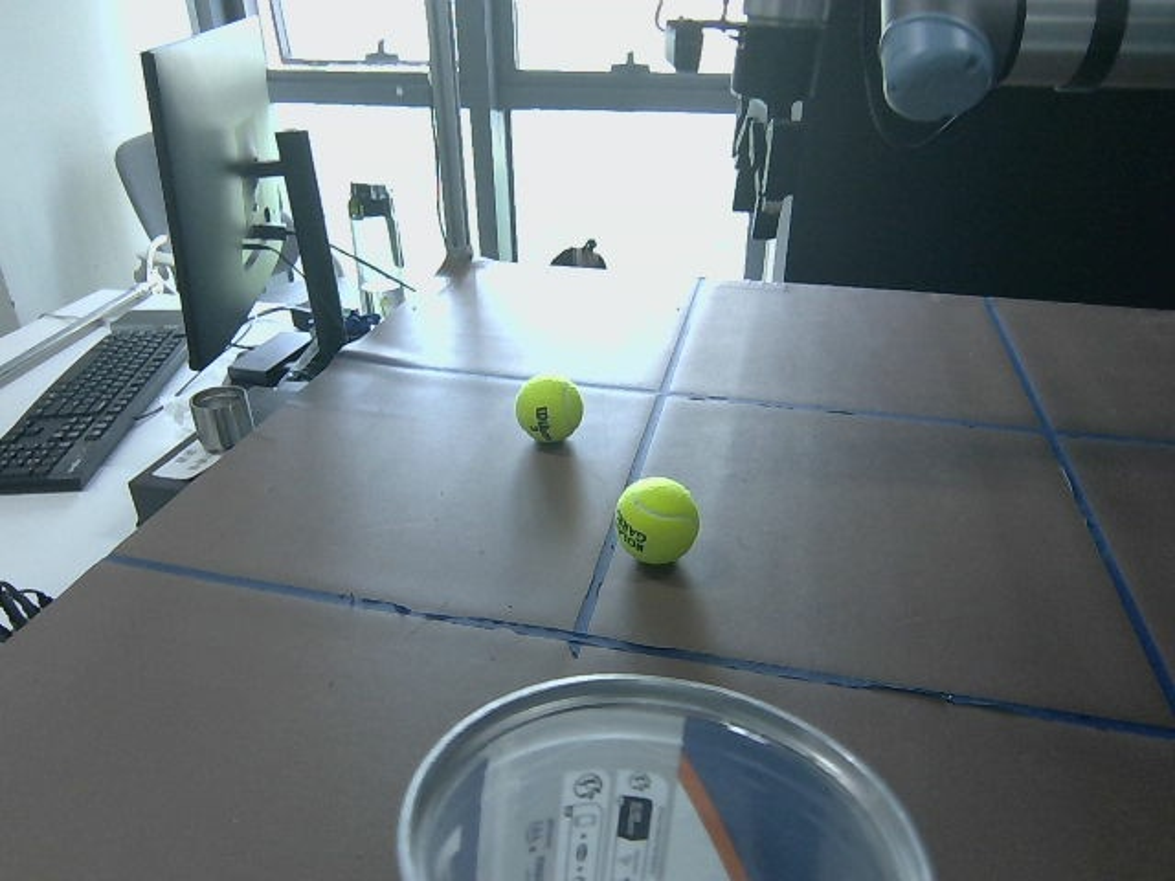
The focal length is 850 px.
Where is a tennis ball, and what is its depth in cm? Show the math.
Pixel: (658, 524)
Opposite edges: (657, 478), (657, 562)
Size in the image = 562 - 478 = 84 px
Actual size ≈ 6.7 cm
Depth = focal length · actual size / size in the image = 850 · 6.7 / 84 = 67.8 cm
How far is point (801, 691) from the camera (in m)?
0.61
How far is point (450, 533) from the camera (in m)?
0.75
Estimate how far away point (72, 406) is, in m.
1.30
